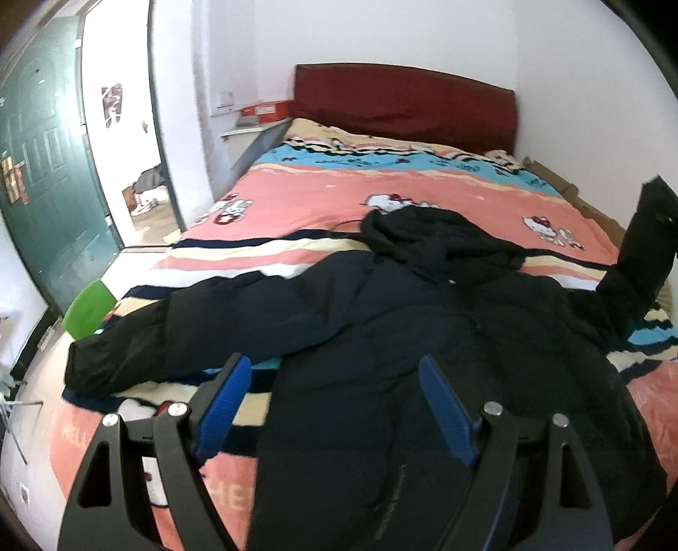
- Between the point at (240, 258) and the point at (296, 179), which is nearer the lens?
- The point at (240, 258).
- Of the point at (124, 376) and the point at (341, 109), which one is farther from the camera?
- The point at (341, 109).
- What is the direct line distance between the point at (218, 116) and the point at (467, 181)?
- 1.230 m.
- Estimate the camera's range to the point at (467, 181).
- 0.908 m.
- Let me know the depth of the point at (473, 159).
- 1.131 m.
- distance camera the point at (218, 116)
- 1.030 m.
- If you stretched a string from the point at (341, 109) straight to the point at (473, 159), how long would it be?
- 0.813 m.
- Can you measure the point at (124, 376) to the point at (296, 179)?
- 0.802 m.
